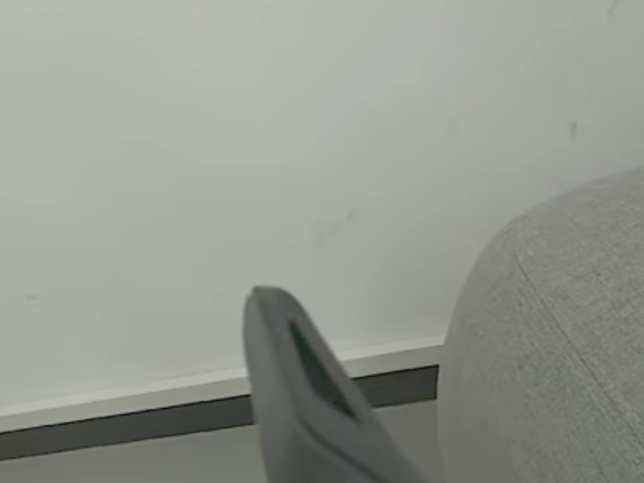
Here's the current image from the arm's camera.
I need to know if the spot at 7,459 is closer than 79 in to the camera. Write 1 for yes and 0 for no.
1

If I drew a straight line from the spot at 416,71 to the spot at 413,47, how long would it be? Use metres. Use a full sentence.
The direct distance between the spot at 416,71 and the spot at 413,47 works out to 0.020 m.

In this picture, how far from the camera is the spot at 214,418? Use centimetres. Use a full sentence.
Measured from the camera, the spot at 214,418 is 80.4 cm away.

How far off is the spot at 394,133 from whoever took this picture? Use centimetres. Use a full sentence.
The camera is separated from the spot at 394,133 by 68.3 cm.

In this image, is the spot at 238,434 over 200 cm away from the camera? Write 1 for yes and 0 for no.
0

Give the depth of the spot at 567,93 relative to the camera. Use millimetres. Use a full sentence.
Seen from the camera, the spot at 567,93 lies at a depth of 689 mm.

